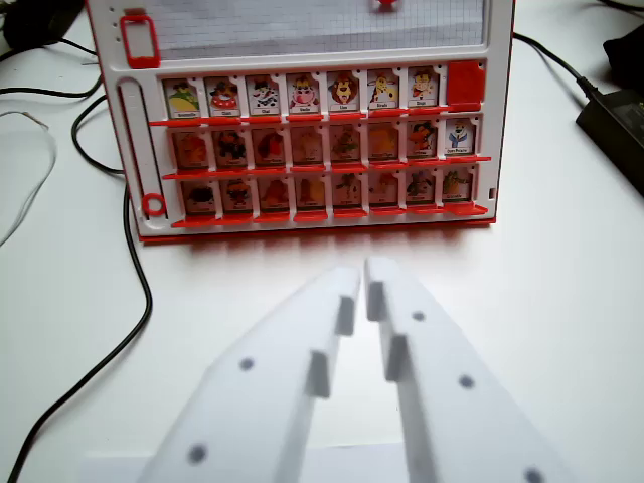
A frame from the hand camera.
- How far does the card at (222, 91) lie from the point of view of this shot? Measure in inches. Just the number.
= 10.7
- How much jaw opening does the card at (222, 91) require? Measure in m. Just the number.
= 0.023
